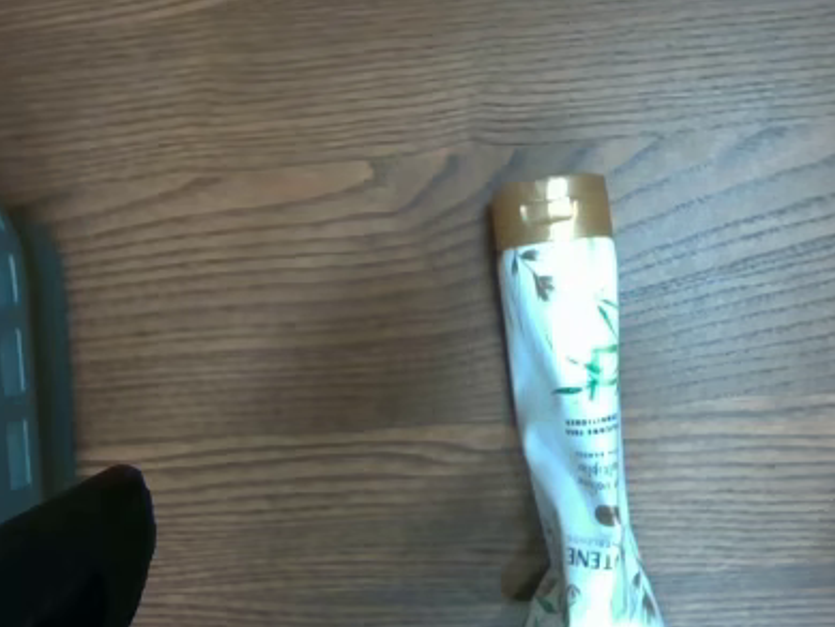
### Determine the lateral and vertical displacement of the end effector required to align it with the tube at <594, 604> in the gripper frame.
You'd go 3.3 cm right and 15.0 cm down.

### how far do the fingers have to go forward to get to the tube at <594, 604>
The tube at <594, 604> is 10.0 cm ahead.

